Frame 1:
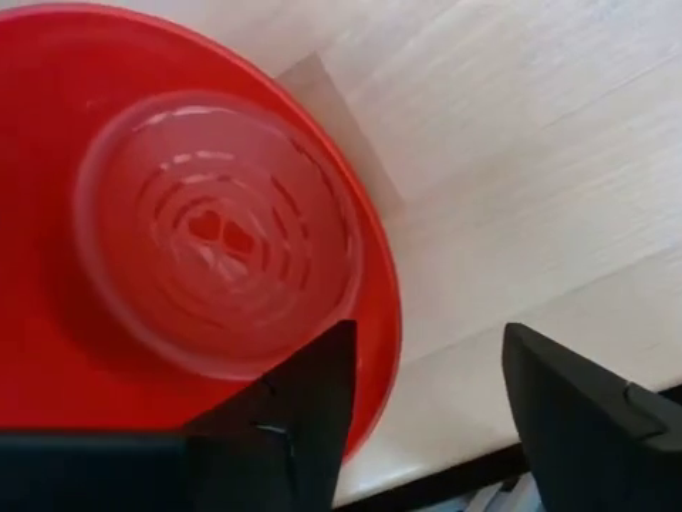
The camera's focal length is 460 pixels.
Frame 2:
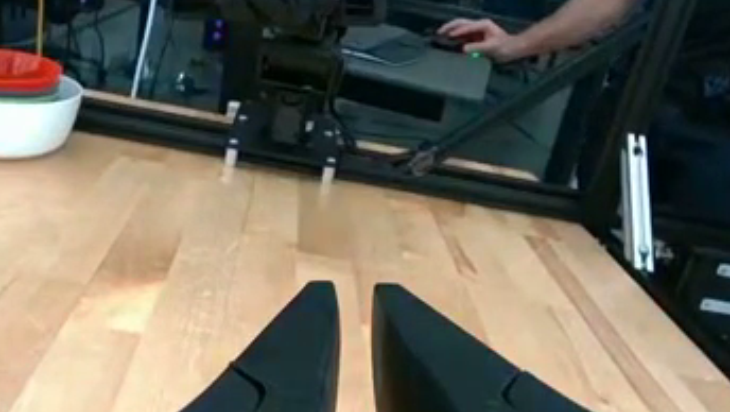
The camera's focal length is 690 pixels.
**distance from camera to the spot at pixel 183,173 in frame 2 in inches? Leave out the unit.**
26.8

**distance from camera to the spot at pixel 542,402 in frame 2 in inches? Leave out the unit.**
2.8

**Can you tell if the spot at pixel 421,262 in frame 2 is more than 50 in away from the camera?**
no

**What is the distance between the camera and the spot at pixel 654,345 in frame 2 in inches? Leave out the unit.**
22.5

